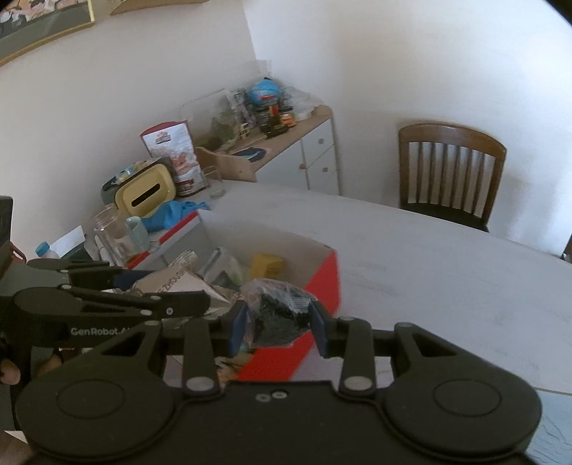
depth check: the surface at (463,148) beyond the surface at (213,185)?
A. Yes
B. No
A. Yes

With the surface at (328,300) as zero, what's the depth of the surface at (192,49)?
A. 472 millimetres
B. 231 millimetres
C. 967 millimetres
A. 472 millimetres

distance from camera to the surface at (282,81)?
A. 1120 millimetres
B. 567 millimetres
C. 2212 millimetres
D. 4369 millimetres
A. 1120 millimetres

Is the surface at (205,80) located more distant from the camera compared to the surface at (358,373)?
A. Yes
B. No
A. Yes

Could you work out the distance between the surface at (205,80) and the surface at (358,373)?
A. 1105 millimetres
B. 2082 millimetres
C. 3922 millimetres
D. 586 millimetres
A. 1105 millimetres

